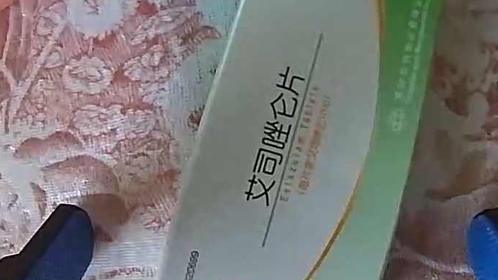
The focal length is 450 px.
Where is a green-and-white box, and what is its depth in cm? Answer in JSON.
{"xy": [293, 181], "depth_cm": 7.8}
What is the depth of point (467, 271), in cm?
9.6
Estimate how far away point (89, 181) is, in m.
0.091
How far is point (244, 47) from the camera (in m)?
0.082
